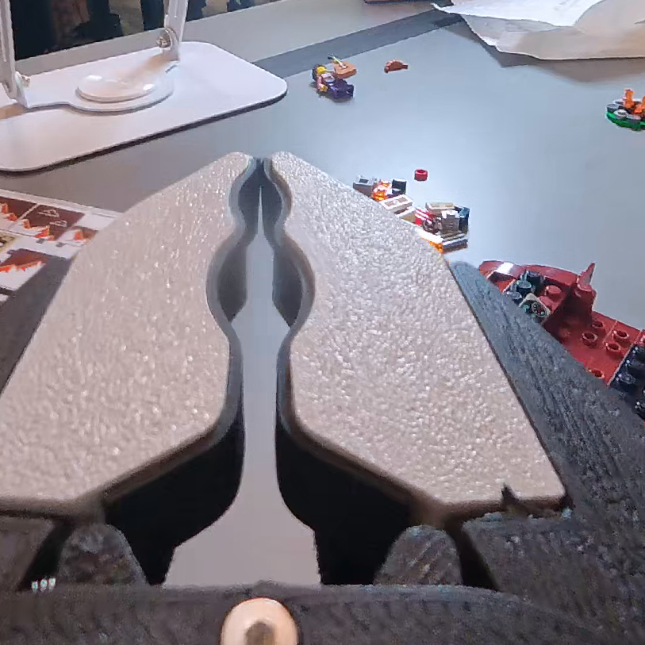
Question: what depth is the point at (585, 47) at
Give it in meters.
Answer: The depth is 0.504 meters.

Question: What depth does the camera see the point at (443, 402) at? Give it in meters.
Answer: Approximately 0.079 meters.

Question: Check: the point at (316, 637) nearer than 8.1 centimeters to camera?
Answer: Yes.

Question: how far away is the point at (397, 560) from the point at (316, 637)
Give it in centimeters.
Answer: Roughly 1.2 centimeters in a straight line.

